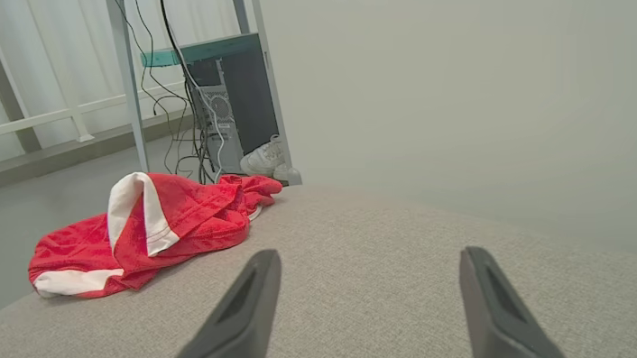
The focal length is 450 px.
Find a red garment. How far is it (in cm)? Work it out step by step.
Pixel: (173, 219)
Edge pixels: (129, 175), (169, 265)
Apparent size = sqrt((169 - 129)**2 + (265 - 175)**2) = 98 px
True size ~ 8.6 cm
Distance = focal length * true size / apparent size = 450 * 8.6 / 98 = 39.5 cm
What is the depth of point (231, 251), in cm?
43.3
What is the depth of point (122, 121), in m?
2.359
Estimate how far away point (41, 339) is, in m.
0.353
